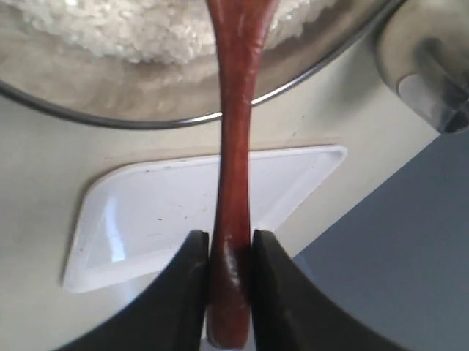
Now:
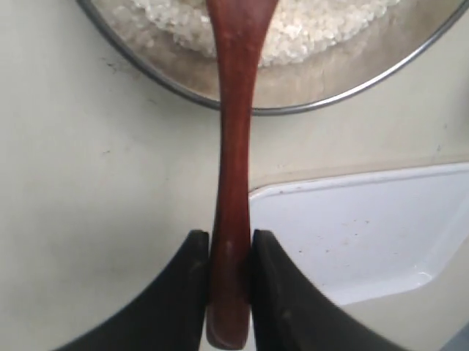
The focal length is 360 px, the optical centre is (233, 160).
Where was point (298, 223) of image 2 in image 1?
[162, 196]
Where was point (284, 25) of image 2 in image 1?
[171, 24]
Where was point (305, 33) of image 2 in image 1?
[193, 34]
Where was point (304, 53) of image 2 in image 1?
[190, 54]
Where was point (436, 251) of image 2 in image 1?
[277, 213]
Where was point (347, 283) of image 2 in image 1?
hidden
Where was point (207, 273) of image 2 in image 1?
on the gripper
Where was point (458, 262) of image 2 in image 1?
[292, 220]
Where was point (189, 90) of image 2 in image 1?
[45, 100]
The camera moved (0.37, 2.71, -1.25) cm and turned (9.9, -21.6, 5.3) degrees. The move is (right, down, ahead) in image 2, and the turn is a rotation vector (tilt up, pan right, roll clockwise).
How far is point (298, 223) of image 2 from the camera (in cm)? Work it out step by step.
Same point in image 1: (162, 196)
Lens distortion: small
With the camera's turn undone = (162, 196) rotated by (-9.9, 21.6, -5.3) degrees = (306, 261)
Parallax in y = 261 - 223 = 38 px
Pixels from centre = 261 - 160 = 101 px
Depth = (focal length × move down - pixels from centre × move ahead) / parallax = (360 × 2.71 - 101 × (-1.25)) / 38 = (975.6 - (-126.25)) / 38 = 1101.85 / 38 = 29.0 cm
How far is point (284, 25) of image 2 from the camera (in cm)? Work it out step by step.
Same point in image 1: (171, 24)
Lens distortion: small
With the camera's turn undone = (171, 24) rotated by (-9.9, 21.6, -5.3) degrees = (299, 91)
Parallax in y = 91 - 25 = 66 px
Pixels from centre = 91 - 160 = -69 px
Depth = (focal length × move down - pixels from centre × move ahead) / parallax = (360 × 2.71 - (-69) × (-1.25)) / 66 = (975.6 - 86.25) / 66 = 889.35 / 66 = 13.5 cm
